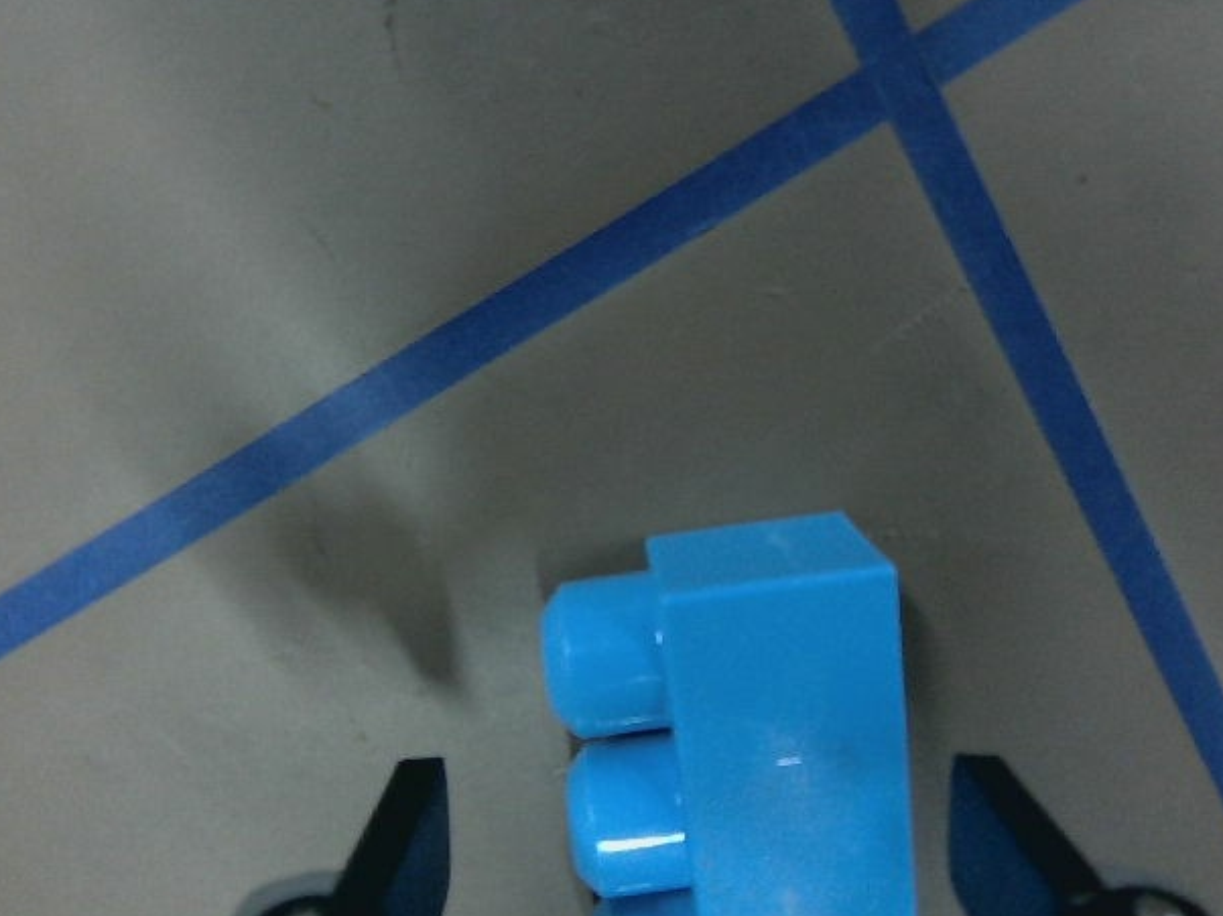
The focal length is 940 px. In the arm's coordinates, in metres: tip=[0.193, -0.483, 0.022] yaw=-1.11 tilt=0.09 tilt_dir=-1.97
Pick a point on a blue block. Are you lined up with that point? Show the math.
Blue block: at (728, 675)
Going straight down, the gripper lands at: (704, 782)
Offset right in the image ~ 0.003 m
Offset up in the image ~ 0.022 m
Image right, in the arm's axes = (cos(yaw), sin(yaw)) = (cos(-1.11), sin(-1.11)) = (0.445, -0.896)
Image up, in the arm's axes = (-sin(yaw), cos(yaw)) = (0.896, 0.445)
Move = offset right * image right + offset up * image up = 0.003 * (0.445, -0.896) + 0.022 * (0.896, 0.445) = (0.021, 0.007) m
Goal = tip + move = (0.193, -0.483) + (0.021, 0.007) = (0.214, -0.476) m
Length of the move = sqrt(0.021**2 + 0.007**2) = 0.022 m
Lined up (within 0.02 m)? 0.022 >= 0.02, so no
